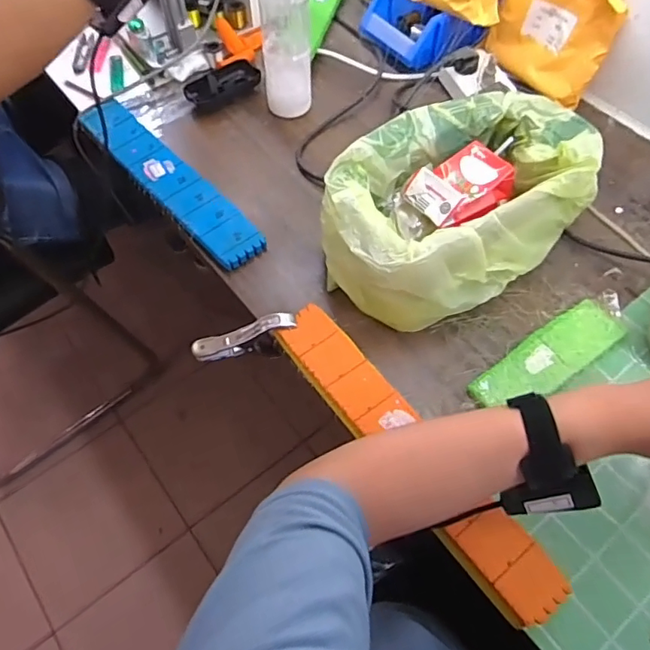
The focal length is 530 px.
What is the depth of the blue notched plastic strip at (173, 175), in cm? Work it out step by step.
Edge pixels: (92, 108), (247, 262)
Actual span ≈ 28.4 cm
Apparent span = √((247 − 92)² + (262 − 108)²) = 218 px
Depth = focal length × actual span / apparent span = 530 × 28.4 / 218 = 69.0 cm
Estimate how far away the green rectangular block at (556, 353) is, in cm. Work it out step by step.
Edge pixels: (481, 406), (607, 309)
Actual span ≈ 16.4 cm
Apparent span = √((607 − 481)² + (406 − 309)²) = 159 px
Depth = focal length × actual span / apparent span = 530 × 16.4 / 159 = 54.7 cm
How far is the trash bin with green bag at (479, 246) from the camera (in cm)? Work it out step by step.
Edge pixels: (325, 266), (599, 131)
Actual span ≈ 33.4 cm
Apparent span = √((599 − 325)² + (266 − 131)²) = 305 px
Depth = focal length × actual span / apparent span = 530 × 33.4 / 305 = 58.0 cm
